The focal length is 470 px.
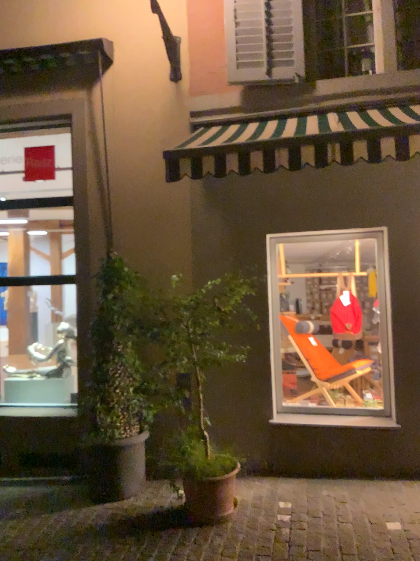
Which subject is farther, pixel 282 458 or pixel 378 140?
pixel 282 458

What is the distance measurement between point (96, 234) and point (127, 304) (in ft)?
4.23

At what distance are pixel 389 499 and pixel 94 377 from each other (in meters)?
2.66

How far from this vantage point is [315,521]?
11.2 feet

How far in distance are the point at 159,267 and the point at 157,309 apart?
100 cm

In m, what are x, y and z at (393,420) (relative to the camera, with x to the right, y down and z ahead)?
(1.65, 1.30, 4.20)

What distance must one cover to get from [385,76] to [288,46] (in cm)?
96

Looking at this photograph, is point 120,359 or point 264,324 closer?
point 120,359

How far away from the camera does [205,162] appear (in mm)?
3277

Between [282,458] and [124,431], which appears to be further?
[282,458]

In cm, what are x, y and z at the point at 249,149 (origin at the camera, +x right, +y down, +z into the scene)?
(27, -85, 320)

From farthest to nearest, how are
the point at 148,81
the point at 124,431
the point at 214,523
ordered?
the point at 148,81 → the point at 124,431 → the point at 214,523

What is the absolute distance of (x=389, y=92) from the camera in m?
4.26

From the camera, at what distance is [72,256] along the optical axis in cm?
498

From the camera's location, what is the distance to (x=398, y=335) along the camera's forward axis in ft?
13.9

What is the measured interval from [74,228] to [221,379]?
2.14m

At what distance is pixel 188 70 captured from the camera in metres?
4.71

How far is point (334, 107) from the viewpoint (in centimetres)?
416

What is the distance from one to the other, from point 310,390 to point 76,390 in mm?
2376

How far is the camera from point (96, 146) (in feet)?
15.8

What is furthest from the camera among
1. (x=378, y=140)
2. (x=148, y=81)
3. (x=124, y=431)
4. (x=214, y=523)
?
(x=148, y=81)

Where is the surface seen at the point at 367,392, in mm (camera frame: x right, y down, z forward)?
(1509, 1121, 4484)

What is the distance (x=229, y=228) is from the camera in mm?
4566
